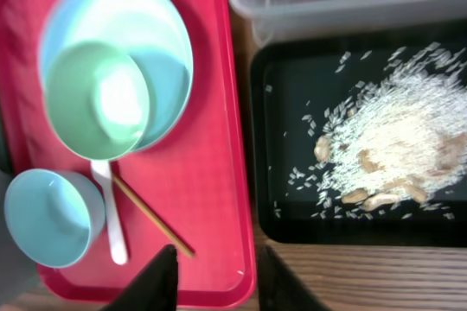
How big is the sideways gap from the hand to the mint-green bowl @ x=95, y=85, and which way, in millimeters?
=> 142 left
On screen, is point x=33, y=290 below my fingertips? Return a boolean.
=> True
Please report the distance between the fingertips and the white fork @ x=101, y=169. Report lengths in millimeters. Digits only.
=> 277
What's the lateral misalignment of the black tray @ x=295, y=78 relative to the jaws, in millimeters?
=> 77 right
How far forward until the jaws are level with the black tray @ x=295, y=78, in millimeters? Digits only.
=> 215
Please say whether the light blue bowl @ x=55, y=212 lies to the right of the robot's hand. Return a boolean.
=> False
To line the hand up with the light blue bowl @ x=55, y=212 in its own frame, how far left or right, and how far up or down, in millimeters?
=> 214 left, then 151 down
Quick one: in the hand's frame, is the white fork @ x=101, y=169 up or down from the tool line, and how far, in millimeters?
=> 84 down
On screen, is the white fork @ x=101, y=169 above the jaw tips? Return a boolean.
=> True
